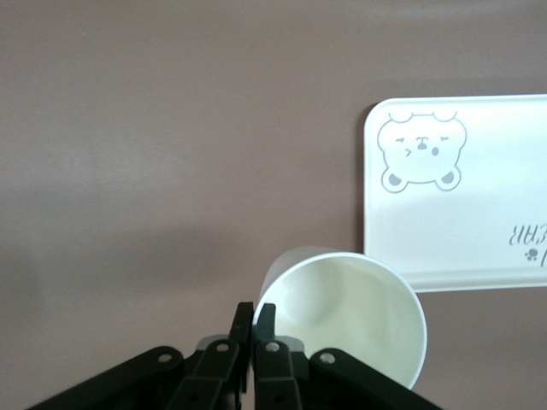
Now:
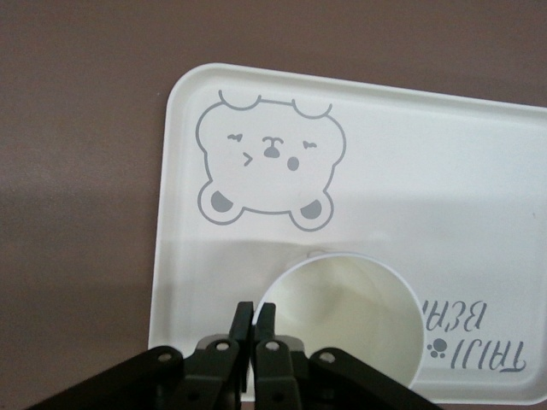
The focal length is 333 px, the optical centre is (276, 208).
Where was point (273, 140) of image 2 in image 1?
[422, 138]
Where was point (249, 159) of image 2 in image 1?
[409, 152]
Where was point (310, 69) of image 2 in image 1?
[441, 90]
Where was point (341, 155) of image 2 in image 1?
[464, 141]
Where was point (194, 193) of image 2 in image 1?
[379, 176]
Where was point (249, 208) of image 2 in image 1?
[411, 181]
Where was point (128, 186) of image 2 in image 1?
[340, 177]
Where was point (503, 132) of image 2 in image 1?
out of view
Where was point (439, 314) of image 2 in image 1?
[532, 233]
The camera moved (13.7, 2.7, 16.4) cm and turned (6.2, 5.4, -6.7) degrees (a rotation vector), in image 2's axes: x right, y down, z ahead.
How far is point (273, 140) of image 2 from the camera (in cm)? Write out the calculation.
Same point in image 1: (422, 138)
Lens distortion: small
With the camera's turn undone = (422, 138) rotated by (-6.2, -5.4, 6.7) degrees = (389, 191)
Disparity in x = 389 - 273 = 116 px
Pixels from centre = 389 - 276 = 113 px
Depth = (focal length * move right - pixels from centre * move ahead) / disparity = (333 * 13.7 - 113 * 16.4) / 116 = (4562.1 - 1853.2) / 116 = 2708.9 / 116 = 23.4 cm
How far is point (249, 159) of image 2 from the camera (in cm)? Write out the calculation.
Same point in image 1: (409, 152)
Lens distortion: small
With the camera's turn undone = (409, 152) rotated by (-6.2, -5.4, 6.7) degrees = (376, 203)
Disparity in x = 376 - 249 = 127 px
Pixels from centre = 376 - 276 = 100 px
Depth = (focal length * move right - pixels from centre * move ahead) / disparity = (333 * 13.7 - 100 * 16.4) / 127 = (4562.1 - 1640) / 127 = 2922.1 / 127 = 23.0 cm
